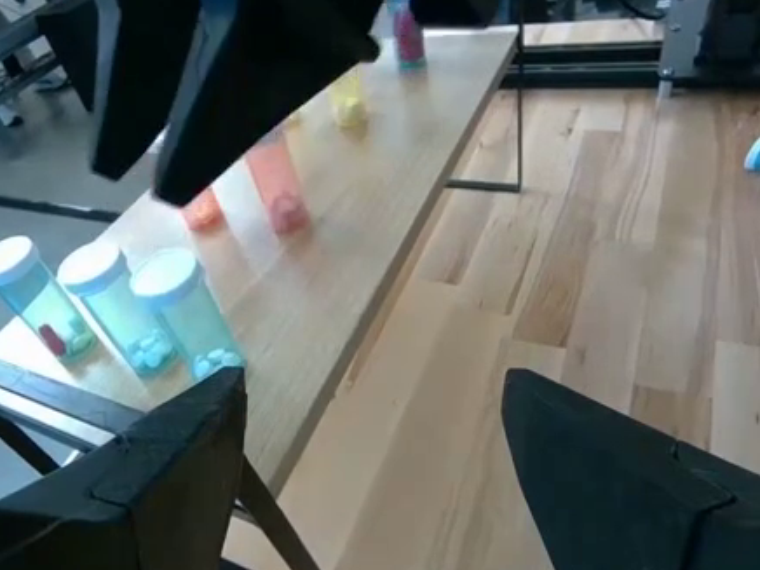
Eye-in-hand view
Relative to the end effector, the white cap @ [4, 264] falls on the left.
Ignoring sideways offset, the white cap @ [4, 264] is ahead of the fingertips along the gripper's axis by 0.136 m.
